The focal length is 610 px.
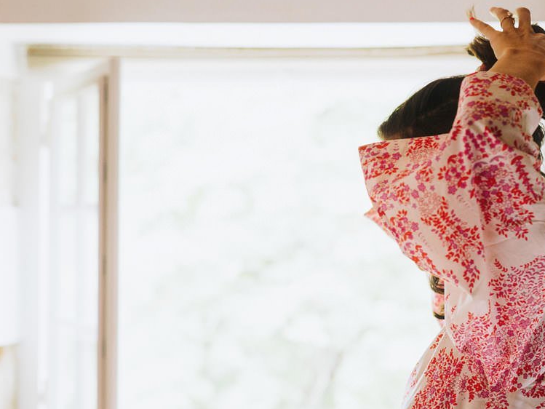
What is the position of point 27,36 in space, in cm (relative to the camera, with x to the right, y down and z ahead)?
(-69, -47, 177)

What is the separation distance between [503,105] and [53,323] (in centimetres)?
161

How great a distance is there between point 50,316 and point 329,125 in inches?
111

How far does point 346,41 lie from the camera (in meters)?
1.82

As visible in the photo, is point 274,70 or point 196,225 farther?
point 196,225

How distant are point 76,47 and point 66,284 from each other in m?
0.77

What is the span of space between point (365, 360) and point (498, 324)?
3824 mm

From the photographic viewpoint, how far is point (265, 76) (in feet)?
6.74

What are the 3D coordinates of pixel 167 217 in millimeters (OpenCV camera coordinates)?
(-732, 96, 4314)

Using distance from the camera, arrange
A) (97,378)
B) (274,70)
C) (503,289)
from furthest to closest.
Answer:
(274,70)
(97,378)
(503,289)

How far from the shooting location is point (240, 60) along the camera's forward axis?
203cm

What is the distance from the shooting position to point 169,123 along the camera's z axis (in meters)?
4.31

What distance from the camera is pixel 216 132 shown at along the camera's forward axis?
162 inches

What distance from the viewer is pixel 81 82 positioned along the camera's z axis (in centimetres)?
179

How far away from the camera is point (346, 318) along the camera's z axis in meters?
4.31

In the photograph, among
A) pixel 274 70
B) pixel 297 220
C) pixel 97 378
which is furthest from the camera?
pixel 297 220

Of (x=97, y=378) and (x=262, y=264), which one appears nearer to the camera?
(x=97, y=378)

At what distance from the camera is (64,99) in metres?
1.91

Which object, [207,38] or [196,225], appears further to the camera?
[196,225]

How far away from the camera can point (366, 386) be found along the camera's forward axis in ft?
14.5

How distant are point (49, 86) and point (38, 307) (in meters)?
0.73

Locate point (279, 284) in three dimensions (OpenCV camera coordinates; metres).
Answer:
(0.05, 0.57, 4.29)

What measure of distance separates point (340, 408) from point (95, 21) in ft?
11.8
